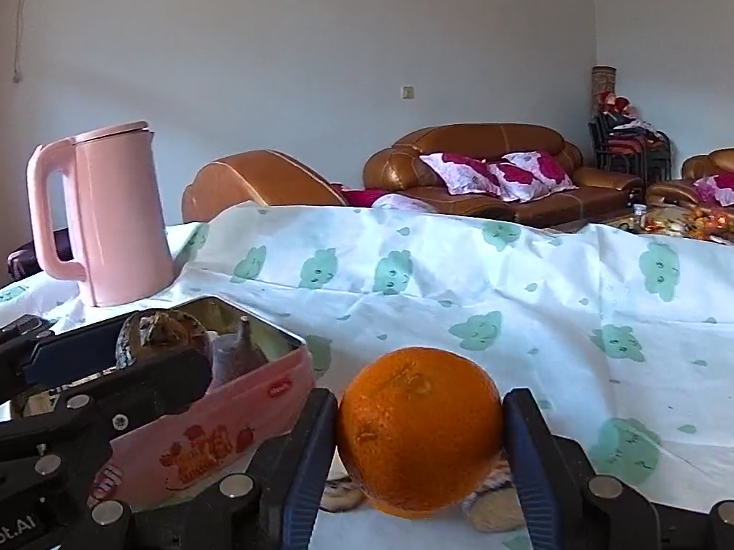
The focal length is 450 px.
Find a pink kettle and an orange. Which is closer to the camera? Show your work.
Pink kettle: at (120, 264), depth ≈ 45.8 cm
Orange: at (421, 421), depth ≈ 10.3 cm
Comparison: 10.3 < 45.8
Closer to the camera: orange
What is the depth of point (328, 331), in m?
0.390
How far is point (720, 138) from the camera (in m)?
3.334
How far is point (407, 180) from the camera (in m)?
2.677
